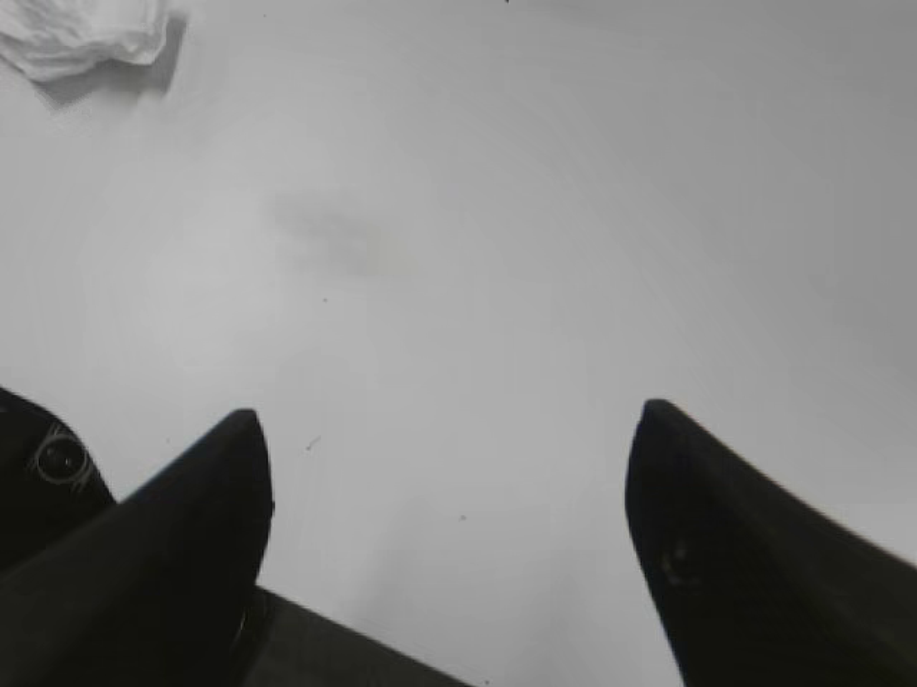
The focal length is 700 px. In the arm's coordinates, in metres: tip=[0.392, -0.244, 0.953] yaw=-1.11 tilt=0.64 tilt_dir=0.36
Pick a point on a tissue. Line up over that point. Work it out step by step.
Tissue: pixel (52, 39)
Spot straight below the gripper: (416, 465)
Offset right in the picture ~ -0.142 m
Offset up in the picture ~ 0.163 m
Picture right, in the arm's axes = (cos(yaw), sin(yaw)) = (cos(-1.11), sin(-1.11)) = (0.445, -0.896)
Picture up, in the arm's axes = (-sin(yaw), cos(yaw)) = (0.896, 0.445)
Move = offset right * picture right + offset up * picture up = -0.142 * (0.445, -0.896) + 0.163 * (0.896, 0.445) = (0.083, 0.200) m
New position = tip + move = (0.392, -0.244) + (0.083, 0.200) = (0.475, -0.044) m
Length of the move = sqrt(0.083**2 + 0.200**2) = 0.217 m
Lined up already (within 0.02 m)? 0.217 >= 0.02, so no
